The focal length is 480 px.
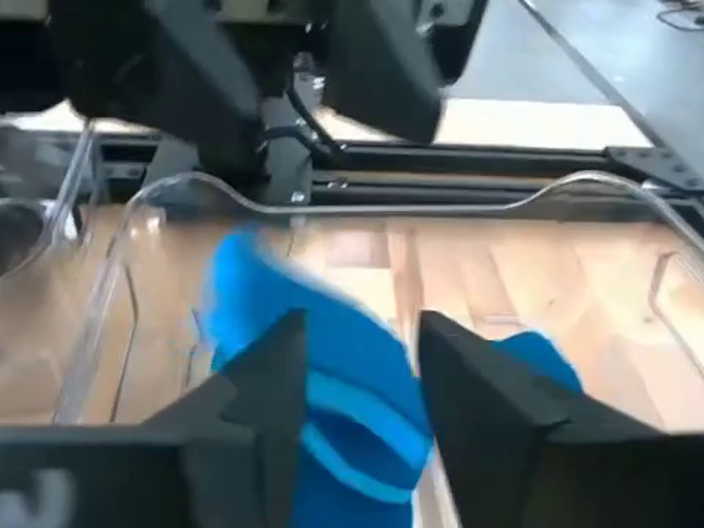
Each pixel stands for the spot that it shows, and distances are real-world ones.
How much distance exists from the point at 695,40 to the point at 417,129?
155.84 inches

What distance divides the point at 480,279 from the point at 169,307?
0.696 ft

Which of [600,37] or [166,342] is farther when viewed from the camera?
[600,37]

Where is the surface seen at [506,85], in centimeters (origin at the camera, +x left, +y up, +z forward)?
(-79.4, 92.0, 250.1)

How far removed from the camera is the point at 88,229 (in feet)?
1.11

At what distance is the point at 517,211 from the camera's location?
0.39 metres

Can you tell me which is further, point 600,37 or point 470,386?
point 600,37

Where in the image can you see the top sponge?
(317, 373)

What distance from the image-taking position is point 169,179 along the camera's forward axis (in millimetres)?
348

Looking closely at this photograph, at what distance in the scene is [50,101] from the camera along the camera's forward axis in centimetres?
13.5

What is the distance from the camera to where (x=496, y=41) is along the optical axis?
291.2cm

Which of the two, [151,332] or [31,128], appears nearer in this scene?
[151,332]

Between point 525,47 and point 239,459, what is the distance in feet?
10.75

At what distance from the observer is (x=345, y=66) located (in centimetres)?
12.6

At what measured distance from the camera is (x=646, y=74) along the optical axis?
8.970 ft

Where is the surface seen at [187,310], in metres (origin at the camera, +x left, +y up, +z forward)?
(0.106, -0.030, 0.298)

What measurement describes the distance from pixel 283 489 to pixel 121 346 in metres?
0.24

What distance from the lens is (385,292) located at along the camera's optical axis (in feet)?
1.06
